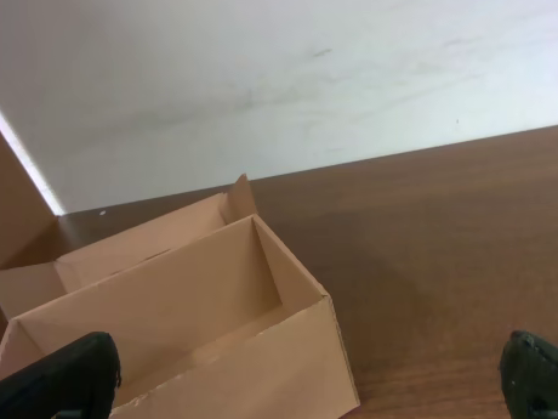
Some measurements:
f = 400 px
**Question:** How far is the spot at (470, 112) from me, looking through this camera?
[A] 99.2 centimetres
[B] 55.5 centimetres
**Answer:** B

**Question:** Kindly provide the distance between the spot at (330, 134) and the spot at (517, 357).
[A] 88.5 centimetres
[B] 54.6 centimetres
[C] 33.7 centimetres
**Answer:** B

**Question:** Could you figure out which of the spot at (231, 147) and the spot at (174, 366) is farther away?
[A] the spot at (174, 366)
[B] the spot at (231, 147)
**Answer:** B

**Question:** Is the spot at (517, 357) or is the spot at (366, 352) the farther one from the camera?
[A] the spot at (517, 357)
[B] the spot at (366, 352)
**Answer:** B

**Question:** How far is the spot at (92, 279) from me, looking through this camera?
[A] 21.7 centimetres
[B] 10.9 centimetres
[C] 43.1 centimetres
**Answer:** C

